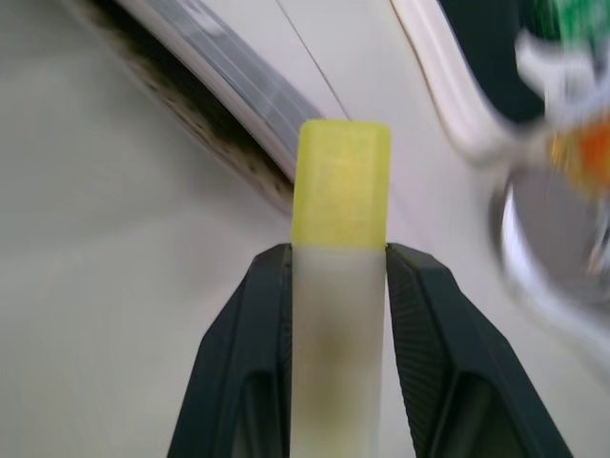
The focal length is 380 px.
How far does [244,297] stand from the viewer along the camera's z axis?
0.070 metres

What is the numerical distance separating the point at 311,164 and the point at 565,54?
0.953 feet

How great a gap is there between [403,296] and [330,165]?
38 mm

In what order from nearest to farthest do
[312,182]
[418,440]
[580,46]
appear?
[418,440]
[312,182]
[580,46]

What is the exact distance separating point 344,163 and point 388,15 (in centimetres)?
31.9

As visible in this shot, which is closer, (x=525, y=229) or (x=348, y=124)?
(x=348, y=124)

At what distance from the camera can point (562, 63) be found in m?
0.280

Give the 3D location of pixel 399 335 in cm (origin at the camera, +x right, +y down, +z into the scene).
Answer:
(2.2, 2.4, 8.4)

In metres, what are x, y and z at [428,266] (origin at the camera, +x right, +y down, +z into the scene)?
(0.027, 0.008, 0.078)

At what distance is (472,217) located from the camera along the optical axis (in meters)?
0.326

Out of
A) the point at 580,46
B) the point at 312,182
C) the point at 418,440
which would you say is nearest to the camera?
the point at 418,440

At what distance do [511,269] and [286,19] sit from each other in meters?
0.265

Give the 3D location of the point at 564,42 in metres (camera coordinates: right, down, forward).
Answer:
(0.197, -0.139, 0.278)

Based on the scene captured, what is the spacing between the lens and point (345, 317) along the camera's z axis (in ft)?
0.307

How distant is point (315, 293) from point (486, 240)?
11.06 inches

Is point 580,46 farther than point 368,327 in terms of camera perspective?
Yes

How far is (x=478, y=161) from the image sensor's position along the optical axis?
36.3 centimetres

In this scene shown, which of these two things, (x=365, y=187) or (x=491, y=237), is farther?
(x=491, y=237)

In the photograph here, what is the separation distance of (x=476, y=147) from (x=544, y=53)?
0.280ft

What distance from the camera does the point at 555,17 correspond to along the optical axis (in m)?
0.277

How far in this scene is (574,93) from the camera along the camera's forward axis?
0.967ft

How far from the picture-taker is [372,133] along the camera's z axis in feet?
0.327

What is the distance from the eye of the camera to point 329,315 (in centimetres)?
9.3
